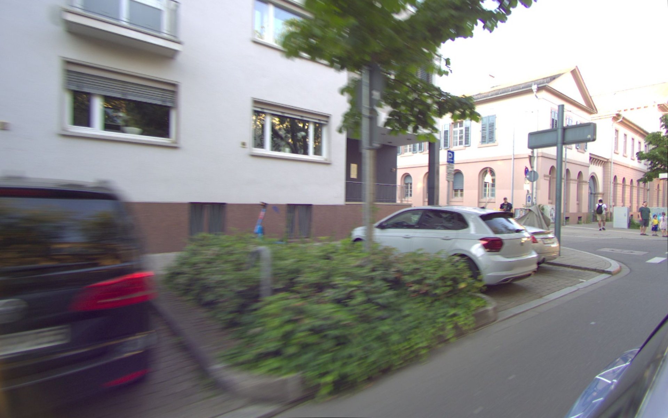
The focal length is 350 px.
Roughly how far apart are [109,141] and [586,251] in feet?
43.4

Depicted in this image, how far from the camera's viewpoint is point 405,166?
100ft

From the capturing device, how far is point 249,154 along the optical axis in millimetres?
9578

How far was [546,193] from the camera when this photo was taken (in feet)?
72.3

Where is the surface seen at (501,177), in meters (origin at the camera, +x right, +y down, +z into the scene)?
(11.88, -1.81, 23.91)

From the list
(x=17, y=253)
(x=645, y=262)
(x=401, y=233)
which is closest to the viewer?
(x=17, y=253)

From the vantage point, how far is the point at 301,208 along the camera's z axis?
418 inches

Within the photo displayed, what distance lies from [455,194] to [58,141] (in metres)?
25.4

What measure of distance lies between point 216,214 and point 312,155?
357cm

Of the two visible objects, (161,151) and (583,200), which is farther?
(583,200)

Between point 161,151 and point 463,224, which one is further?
point 161,151

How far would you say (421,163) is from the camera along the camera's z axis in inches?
1149

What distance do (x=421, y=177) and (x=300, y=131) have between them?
18303 mm

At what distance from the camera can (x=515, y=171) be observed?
23011mm

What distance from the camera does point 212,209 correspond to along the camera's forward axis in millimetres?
9127

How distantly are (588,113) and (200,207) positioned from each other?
29.9 m

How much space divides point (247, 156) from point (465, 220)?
603cm

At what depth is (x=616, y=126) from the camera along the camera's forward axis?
102 feet

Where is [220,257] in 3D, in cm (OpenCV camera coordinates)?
(-170, 79, 539)

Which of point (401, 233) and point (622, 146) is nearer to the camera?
point (401, 233)

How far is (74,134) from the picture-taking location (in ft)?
23.6

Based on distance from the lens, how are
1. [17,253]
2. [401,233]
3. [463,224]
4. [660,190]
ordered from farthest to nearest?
[660,190] → [401,233] → [463,224] → [17,253]

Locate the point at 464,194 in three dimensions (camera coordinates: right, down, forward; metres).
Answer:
(10.28, -0.74, 26.19)
